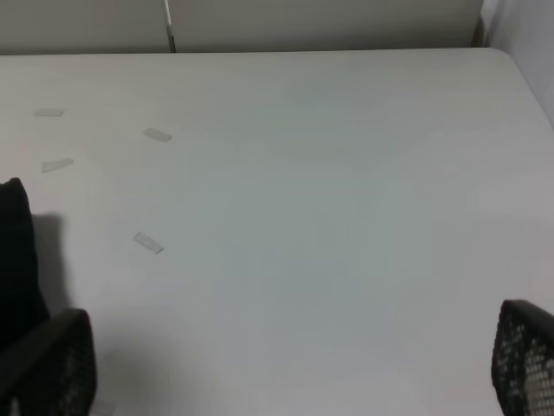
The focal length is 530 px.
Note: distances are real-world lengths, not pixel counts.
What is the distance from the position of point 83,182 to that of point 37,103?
0.15m

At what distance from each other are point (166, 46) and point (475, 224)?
46.4 cm

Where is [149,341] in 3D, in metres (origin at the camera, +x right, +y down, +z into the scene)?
(-0.100, 0.103, 0.409)

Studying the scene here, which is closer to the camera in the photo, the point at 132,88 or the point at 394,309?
the point at 394,309

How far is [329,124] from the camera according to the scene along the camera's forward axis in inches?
23.11

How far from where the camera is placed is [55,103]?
2.000 feet

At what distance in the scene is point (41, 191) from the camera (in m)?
0.52

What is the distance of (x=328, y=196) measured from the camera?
51.2 cm

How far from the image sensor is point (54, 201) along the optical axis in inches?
19.92

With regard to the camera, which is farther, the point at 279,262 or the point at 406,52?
the point at 406,52

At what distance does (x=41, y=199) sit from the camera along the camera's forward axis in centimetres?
50.7

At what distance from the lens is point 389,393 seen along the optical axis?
382 mm

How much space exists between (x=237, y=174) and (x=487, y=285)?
0.831 feet

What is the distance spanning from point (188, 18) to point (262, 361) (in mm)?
473

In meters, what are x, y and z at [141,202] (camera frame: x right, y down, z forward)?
(-0.131, -0.006, 0.506)

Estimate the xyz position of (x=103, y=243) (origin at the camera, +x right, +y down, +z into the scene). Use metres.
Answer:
(-0.156, 0.031, 0.473)

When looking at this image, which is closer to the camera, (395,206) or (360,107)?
(395,206)

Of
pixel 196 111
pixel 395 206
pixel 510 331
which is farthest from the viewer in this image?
pixel 196 111

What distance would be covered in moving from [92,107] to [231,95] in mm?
159

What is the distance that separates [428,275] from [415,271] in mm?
12

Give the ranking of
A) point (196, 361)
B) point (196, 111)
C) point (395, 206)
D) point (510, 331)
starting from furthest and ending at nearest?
1. point (196, 111)
2. point (395, 206)
3. point (196, 361)
4. point (510, 331)

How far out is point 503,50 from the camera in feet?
2.30

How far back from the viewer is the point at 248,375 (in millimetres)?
391
